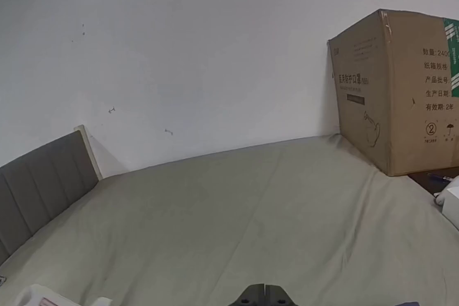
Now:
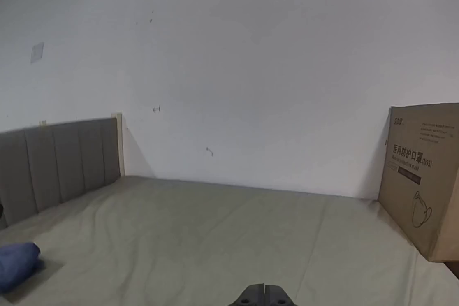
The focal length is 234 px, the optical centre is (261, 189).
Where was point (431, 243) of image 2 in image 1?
[387, 158]
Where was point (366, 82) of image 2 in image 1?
[296, 24]
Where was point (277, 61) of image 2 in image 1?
[205, 30]
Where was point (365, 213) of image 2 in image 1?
[324, 147]
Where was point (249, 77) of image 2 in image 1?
[184, 53]
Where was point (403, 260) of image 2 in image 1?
[359, 180]
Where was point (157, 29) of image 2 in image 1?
[91, 38]
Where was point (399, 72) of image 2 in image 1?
[327, 5]
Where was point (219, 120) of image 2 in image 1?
[168, 101]
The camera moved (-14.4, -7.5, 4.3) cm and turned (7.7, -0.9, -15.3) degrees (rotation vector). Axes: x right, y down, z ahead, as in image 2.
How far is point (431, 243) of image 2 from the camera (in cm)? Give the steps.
Match in image 1: (387, 158)
Lens distortion: too large to triangulate
Estimated depth ≈ 61.4 cm
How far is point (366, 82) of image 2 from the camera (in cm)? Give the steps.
Match in image 1: (296, 24)
Lens distortion: too large to triangulate
Estimated depth ≈ 102.7 cm
